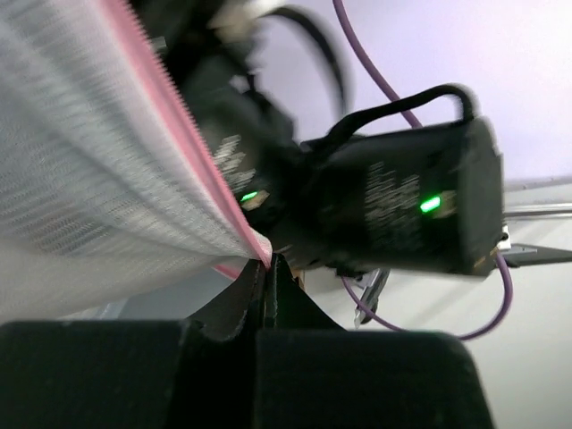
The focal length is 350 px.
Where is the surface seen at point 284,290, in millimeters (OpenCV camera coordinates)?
(0, 21, 99)

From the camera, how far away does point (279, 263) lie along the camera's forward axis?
127mm

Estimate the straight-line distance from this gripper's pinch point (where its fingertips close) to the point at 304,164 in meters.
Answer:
0.043

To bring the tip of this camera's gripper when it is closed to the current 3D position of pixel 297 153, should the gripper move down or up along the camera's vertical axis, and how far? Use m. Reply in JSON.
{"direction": "up", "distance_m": 0.045}

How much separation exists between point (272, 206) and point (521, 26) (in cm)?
60.8

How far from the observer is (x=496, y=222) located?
118 mm

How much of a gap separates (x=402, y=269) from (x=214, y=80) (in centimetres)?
9.3

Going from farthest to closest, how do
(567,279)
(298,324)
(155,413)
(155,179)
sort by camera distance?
(567,279), (155,179), (298,324), (155,413)

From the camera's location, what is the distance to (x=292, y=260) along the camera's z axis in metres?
0.169

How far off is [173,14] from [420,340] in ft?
0.340

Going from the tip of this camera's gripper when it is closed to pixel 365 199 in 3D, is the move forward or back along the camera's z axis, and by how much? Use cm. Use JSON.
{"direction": "back", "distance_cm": 2.7}

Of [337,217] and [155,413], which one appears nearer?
[155,413]

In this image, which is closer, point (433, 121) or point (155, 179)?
point (155, 179)

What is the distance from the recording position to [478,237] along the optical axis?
0.350 feet

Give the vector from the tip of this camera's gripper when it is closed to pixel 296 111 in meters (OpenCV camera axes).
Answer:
(0.029, -0.231, 0.558)

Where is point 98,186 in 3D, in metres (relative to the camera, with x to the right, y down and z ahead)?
(-0.053, -0.009, 0.099)

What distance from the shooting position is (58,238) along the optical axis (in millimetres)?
107

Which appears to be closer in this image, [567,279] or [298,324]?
[298,324]

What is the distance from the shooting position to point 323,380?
30mm

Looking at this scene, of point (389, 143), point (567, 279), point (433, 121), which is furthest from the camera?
point (567, 279)

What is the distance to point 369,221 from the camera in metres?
0.122

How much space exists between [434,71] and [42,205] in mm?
631

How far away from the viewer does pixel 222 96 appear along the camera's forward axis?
4.64 inches

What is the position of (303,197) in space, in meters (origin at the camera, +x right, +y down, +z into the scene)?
(0.008, -0.008, 0.146)

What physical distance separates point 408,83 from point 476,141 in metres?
0.562

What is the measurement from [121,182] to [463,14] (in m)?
0.631

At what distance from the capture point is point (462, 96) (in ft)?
0.387
